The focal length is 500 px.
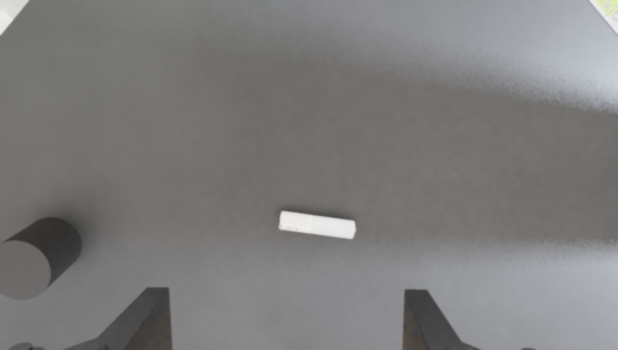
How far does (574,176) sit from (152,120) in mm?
252

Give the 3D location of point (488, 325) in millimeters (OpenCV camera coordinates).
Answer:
(116, 97, 322)

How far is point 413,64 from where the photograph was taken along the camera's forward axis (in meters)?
0.284

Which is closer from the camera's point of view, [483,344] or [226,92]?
[226,92]

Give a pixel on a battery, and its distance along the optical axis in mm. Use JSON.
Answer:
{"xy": [317, 224], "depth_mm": 292}

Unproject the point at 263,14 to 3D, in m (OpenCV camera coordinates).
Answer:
(-0.025, -0.088, 0.275)

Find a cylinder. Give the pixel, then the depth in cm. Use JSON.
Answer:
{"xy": [37, 257], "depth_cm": 26.0}

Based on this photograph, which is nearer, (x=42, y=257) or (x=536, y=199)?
(x=42, y=257)

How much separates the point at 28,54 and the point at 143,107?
67mm

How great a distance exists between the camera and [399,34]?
0.280m

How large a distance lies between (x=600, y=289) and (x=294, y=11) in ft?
0.841

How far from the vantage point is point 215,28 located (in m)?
0.276

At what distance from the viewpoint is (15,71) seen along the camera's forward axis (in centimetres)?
27.7

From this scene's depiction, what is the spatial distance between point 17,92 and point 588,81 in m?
0.325

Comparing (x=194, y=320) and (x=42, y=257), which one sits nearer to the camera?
(x=42, y=257)

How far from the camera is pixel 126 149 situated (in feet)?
0.947

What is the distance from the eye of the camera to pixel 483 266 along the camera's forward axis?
12.32 inches

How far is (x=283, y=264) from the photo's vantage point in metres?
0.308

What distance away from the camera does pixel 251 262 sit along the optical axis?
0.307 m
